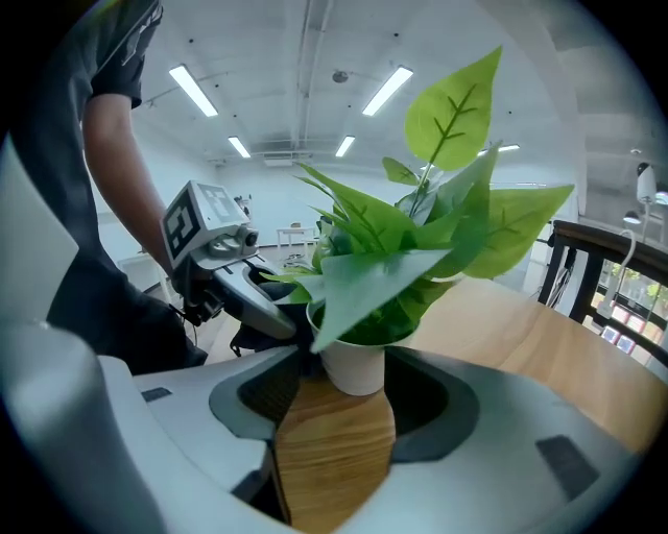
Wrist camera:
1. i need the depth for point (413, 159)
Answer in cm. Just the number.
433.1
2. Which sits further from the lens, point (425, 315) or point (352, 388)?
point (425, 315)
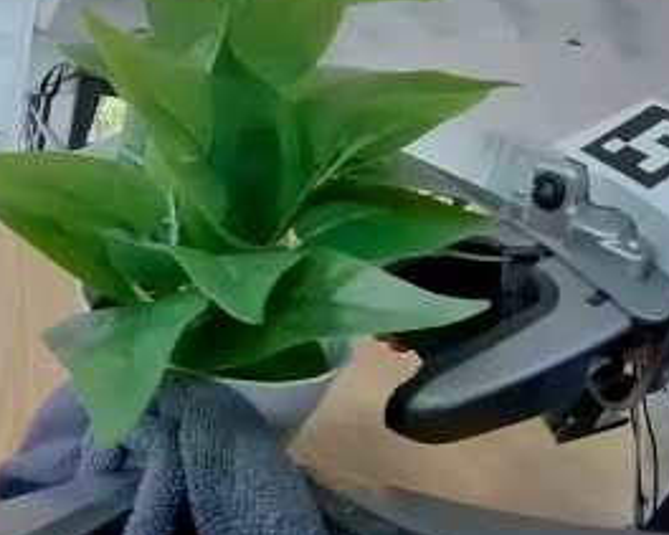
3. i need the depth for point (381, 8)
Answer in cm. Just the number.
562.7
4. Which sits further from the lens, point (439, 419) or point (41, 343)?
point (41, 343)
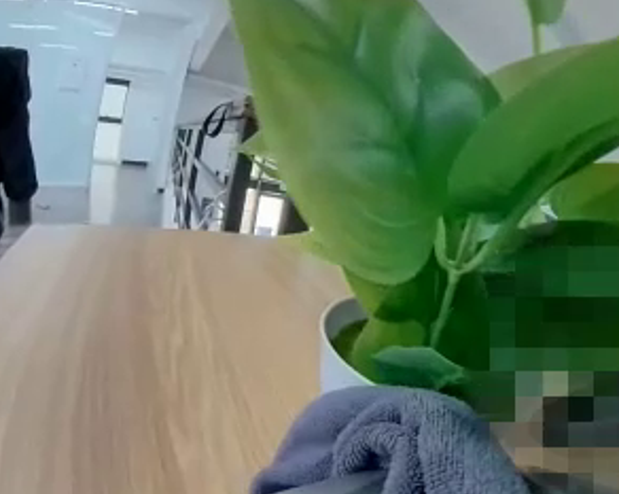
5. i need the depth for point (244, 416)
Answer in cm. Just the number.
21.7
6. Which sits further from the lens, point (179, 478) or point (446, 22)?
point (446, 22)
